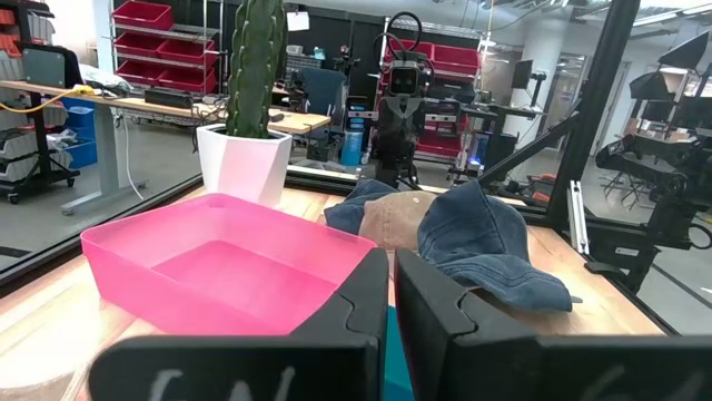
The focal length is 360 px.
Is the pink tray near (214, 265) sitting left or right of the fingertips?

left

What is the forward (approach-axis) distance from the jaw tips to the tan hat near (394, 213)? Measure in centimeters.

38.0cm

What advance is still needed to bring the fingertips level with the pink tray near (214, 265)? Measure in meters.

0.300m

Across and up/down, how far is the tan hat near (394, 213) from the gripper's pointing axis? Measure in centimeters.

3.9cm to the right; 13.1cm down

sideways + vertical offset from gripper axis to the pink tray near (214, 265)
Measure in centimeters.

19.3cm to the left; 17.1cm down

